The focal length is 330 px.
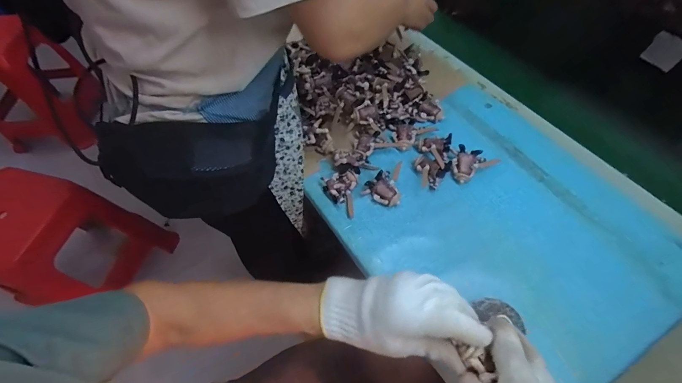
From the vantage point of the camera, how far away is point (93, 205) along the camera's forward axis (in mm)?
988

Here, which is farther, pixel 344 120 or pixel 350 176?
pixel 344 120

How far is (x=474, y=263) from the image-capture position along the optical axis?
1.638 feet

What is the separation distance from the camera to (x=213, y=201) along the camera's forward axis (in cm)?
44.5

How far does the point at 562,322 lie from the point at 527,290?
55 millimetres

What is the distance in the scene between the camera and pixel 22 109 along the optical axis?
4.419 ft

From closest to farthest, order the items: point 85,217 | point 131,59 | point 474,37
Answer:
point 131,59
point 474,37
point 85,217

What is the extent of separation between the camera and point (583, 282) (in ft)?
1.560

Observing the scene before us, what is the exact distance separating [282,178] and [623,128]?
0.869 m

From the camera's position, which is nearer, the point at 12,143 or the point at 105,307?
the point at 105,307

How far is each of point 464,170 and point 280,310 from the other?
1.211ft

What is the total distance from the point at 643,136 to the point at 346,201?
803 millimetres

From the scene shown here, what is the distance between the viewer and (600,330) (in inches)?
17.36

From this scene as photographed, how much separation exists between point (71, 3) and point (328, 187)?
39.4cm

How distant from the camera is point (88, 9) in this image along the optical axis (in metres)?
0.366

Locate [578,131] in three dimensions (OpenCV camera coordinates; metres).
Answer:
(0.648, -0.164, 0.905)

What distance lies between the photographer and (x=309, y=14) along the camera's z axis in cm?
33.5

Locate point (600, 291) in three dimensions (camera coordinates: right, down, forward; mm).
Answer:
(364, 140, 466)

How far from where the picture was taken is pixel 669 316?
0.433m

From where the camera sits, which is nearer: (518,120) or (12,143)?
(518,120)

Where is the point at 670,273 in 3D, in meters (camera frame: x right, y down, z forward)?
(0.461, 0.115, 0.465)

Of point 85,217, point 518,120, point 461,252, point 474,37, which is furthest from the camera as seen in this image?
point 85,217

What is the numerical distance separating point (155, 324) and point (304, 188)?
29.5 cm
